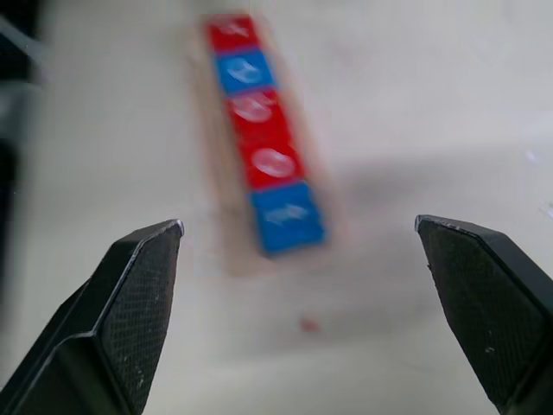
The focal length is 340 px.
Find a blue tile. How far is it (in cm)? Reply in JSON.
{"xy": [289, 220], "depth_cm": 15.5}
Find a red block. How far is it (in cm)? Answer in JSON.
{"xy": [231, 34], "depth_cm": 19.9}
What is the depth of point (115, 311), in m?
0.061
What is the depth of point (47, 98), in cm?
20.3
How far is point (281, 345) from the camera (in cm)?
14.9
